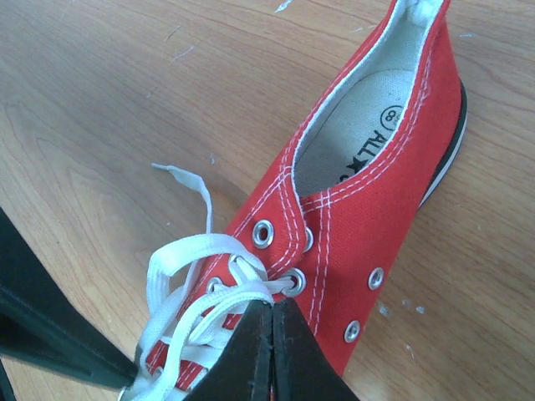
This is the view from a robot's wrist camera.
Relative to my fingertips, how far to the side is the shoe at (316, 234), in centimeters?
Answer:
1.5 cm to the right
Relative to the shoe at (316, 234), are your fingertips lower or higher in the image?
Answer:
lower
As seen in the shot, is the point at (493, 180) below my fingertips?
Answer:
no
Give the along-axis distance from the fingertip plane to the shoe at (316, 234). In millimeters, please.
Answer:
approx. 22 mm
